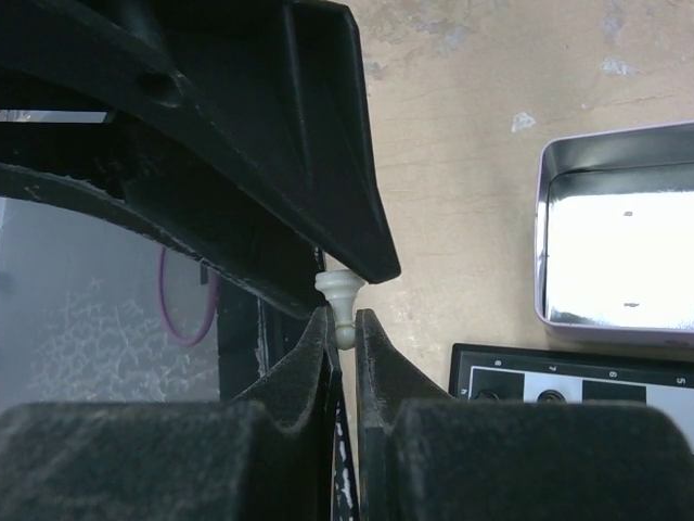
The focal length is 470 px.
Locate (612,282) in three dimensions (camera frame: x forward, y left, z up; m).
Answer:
(0.285, -0.162, -0.014)

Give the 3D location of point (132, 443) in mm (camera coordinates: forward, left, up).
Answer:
(32, 15, -13)

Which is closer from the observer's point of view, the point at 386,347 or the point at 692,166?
the point at 386,347

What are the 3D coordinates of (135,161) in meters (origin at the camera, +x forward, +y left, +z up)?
(0.142, 0.064, 0.030)

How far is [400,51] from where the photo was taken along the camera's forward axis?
0.429m

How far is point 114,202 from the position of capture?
0.451 feet

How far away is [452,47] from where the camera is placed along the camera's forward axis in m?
0.402

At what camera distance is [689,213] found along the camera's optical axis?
0.909ft

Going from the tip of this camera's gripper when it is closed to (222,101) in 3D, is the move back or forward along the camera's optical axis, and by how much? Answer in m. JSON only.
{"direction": "back", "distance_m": 0.035}

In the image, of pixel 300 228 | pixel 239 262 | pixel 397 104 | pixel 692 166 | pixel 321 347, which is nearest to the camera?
pixel 321 347

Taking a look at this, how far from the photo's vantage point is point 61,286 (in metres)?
0.565

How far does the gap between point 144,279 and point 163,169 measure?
0.382 meters

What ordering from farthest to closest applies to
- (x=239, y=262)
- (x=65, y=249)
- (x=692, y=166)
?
1. (x=65, y=249)
2. (x=692, y=166)
3. (x=239, y=262)

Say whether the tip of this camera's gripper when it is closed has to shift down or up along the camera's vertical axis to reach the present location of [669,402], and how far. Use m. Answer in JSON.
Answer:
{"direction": "down", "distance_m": 0.057}

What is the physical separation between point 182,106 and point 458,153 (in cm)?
29.6

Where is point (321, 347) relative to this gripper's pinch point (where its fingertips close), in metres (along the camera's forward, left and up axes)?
(-0.044, 0.006, -0.002)

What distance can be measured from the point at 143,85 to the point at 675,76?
13.47 inches

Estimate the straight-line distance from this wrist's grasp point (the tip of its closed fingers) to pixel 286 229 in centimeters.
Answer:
4.1

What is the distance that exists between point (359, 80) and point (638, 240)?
0.763ft

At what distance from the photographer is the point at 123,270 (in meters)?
0.515

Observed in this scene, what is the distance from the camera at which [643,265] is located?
0.280 m

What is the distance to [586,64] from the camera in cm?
34.0

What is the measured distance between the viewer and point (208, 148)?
11.2 cm

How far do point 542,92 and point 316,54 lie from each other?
267mm

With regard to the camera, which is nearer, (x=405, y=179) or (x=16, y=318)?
(x=405, y=179)

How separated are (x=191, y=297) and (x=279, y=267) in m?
0.316

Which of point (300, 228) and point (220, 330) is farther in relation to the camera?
point (220, 330)
